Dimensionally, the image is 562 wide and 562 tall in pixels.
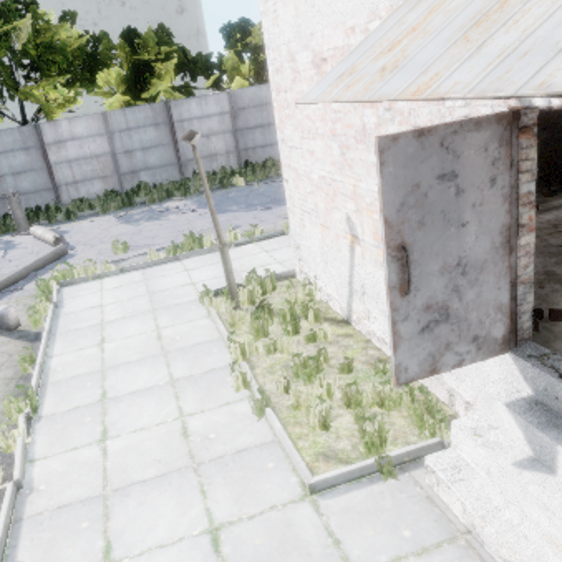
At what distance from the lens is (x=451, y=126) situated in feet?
13.7

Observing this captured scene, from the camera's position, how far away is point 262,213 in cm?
1687

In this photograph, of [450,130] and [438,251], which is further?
[438,251]

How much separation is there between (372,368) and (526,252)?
3.05 metres

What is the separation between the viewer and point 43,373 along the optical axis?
27.9 feet

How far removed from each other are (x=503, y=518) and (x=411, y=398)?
2100 millimetres

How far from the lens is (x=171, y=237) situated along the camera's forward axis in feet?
51.2

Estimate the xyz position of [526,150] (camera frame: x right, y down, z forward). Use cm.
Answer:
(202, -109, 453)

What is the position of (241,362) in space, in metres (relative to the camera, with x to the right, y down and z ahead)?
(-0.60, 1.18, 7.72)

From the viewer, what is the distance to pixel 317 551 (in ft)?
15.4

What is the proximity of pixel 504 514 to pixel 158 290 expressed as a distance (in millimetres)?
8501

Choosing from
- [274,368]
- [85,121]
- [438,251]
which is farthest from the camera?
[85,121]

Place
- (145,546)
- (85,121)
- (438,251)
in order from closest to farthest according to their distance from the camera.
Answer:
(438,251), (145,546), (85,121)

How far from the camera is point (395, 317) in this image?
4536 millimetres

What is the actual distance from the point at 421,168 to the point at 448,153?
0.81 ft

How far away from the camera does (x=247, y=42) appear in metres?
28.5

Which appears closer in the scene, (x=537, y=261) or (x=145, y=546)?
(x=145, y=546)

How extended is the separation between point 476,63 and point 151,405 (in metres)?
6.11

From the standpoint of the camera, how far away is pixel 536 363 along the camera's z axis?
483 centimetres

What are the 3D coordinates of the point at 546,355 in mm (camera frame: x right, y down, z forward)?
(2368, 668, 4938)

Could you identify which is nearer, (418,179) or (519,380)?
(418,179)

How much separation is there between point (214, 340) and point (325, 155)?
3.49 metres

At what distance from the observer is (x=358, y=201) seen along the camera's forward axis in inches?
289
